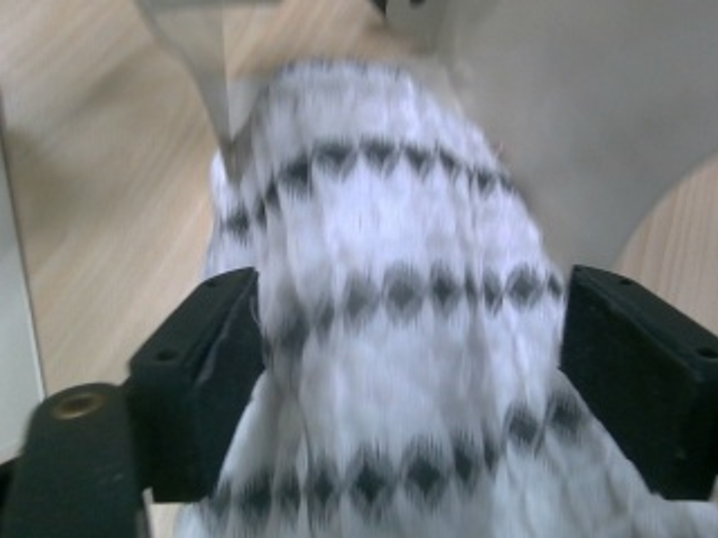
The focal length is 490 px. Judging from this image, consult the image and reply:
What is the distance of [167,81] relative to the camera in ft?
0.599

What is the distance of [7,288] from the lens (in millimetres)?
141

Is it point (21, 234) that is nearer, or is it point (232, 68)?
point (21, 234)

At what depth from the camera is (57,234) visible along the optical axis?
150 mm

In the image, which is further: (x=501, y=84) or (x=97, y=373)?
(x=501, y=84)

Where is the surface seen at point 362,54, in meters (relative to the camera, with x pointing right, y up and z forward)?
(0.001, 0.087, 0.197)

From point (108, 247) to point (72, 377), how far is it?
0.040 m

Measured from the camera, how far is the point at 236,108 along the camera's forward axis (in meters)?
0.179

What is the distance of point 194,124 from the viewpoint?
175 mm

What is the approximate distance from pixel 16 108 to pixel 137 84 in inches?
1.63

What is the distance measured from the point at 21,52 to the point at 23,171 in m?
0.056

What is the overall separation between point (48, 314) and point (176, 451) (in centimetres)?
9.9

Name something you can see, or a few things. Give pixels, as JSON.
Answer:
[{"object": "cloth", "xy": [396, 326]}]

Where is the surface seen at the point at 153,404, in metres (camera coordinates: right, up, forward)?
(-0.027, -0.018, 0.063)

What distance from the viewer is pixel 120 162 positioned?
165mm

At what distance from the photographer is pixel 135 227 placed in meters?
0.154

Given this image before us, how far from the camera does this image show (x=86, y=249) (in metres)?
0.149

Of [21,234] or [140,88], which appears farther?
[140,88]
